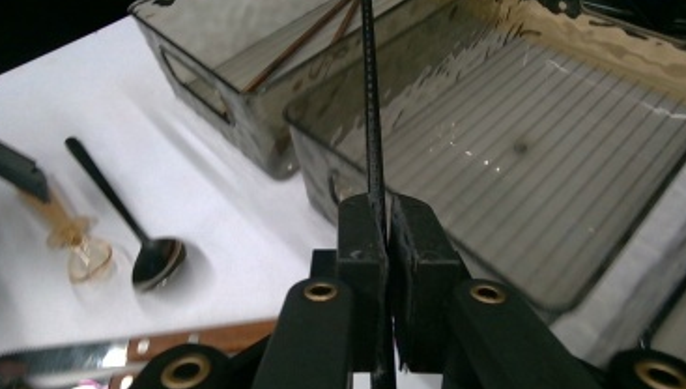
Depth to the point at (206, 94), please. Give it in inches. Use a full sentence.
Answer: The estimated depth of the point at (206, 94) from the camera is 11.0 in.
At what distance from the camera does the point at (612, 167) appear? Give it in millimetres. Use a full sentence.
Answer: The point at (612, 167) has a depth from the camera of 258 mm.
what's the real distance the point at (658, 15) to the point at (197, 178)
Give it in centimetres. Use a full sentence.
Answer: The point at (658, 15) and the point at (197, 178) sit about 33.9 cm from each other.
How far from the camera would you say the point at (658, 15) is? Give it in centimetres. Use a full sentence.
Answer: From the viewpoint of this photo, the point at (658, 15) is 27.9 cm away.
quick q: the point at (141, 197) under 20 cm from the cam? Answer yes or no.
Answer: No.
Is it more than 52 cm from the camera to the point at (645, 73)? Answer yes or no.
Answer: No.
